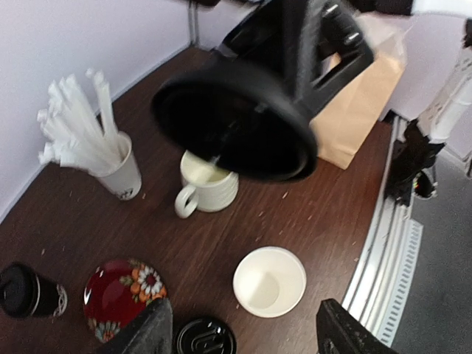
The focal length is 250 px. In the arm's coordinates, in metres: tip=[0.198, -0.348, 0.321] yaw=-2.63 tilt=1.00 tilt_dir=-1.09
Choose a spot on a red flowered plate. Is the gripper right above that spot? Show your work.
Red flowered plate: pixel (123, 285)
Spot straight below the gripper: (234, 324)
Error right in the picture ≈ -0.188 m
Error up in the picture ≈ 0.047 m
Picture right, in the arm's axes = (cos(yaw), sin(yaw)) = (cos(-2.63), sin(-2.63)) = (-0.872, -0.490)
Picture up, in the arm's axes = (-sin(yaw), cos(yaw)) = (0.490, -0.872)
Move = error right × picture right + error up × picture up = -0.188 × (-0.872, -0.490) + 0.047 × (0.490, -0.872) = (0.187, 0.051) m
Target = tip + move = (0.198, -0.348) + (0.187, 0.051) = (0.385, -0.297) m
Length of the move = √(0.187² + 0.051²) = 0.194 m
Lined up (within 0.02 m)? 0.194 ≥ 0.02, so no
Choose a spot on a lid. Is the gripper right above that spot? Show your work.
Lid: pixel (209, 335)
Spot straight below the gripper: (234, 324)
Error right in the picture ≈ -0.038 m
Error up in the picture ≈ -0.020 m
Picture right, in the arm's axes = (cos(yaw), sin(yaw)) = (cos(-2.63), sin(-2.63)) = (-0.872, -0.490)
Picture up, in the arm's axes = (-sin(yaw), cos(yaw)) = (0.490, -0.872)
Move = error right × picture right + error up × picture up = -0.038 × (-0.872, -0.490) + (-0.020) × (0.490, -0.872) = (0.023, 0.036) m
Target = tip + move = (0.198, -0.348) + (0.023, 0.036) = (0.221, -0.312) m
Length of the move = √(0.023² + 0.036²) = 0.043 m
Lined up (within 0.02 m)? 0.043 ≥ 0.02, so no
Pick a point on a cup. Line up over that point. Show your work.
Cup: pixel (269, 280)
Spot straight below the gripper: (234, 324)
Error right in the picture ≈ 0.047 m
Error up in the picture ≈ 0.061 m
Picture right, in the arm's axes = (cos(yaw), sin(yaw)) = (cos(-2.63), sin(-2.63)) = (-0.872, -0.490)
Picture up, in the arm's axes = (-sin(yaw), cos(yaw)) = (0.490, -0.872)
Move = error right × picture right + error up × picture up = 0.047 × (-0.872, -0.490) + 0.061 × (0.490, -0.872) = (-0.011, -0.076) m
Target = tip + move = (0.198, -0.348) + (-0.011, -0.076) = (0.187, -0.424) m
Length of the move = √((-0.011)² + (-0.076)²) = 0.077 m
Already lined up (within 0.02 m)? 0.077 ≥ 0.02, so no
